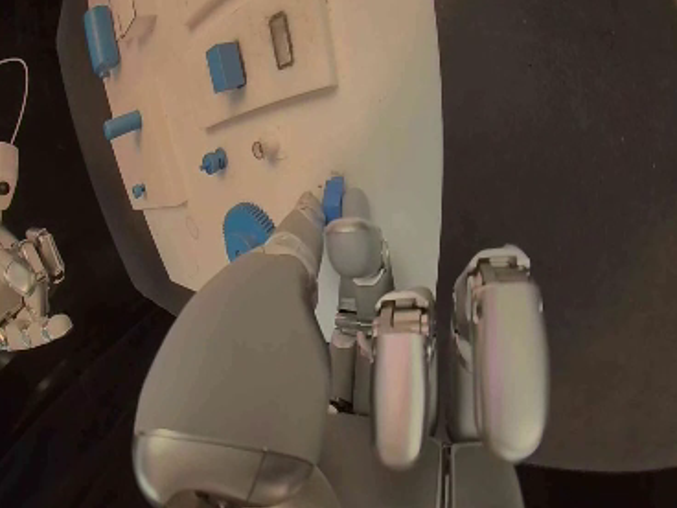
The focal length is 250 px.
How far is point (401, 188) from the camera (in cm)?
13.3
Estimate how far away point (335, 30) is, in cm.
10.7
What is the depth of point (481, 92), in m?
0.090
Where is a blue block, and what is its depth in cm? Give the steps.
Pixel: (223, 61)
Opposite edges: (220, 45), (231, 90)
Size in pixels = sqrt((231 - 220)^2 + (90 - 45)^2) = 46 px
Real size ≈ 2.4 cm
Distance = focal length * real size / size in pixels = 250 * 2.4 / 46 = 13.0 cm
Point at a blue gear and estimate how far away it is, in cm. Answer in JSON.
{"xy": [245, 227], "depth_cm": 19.7}
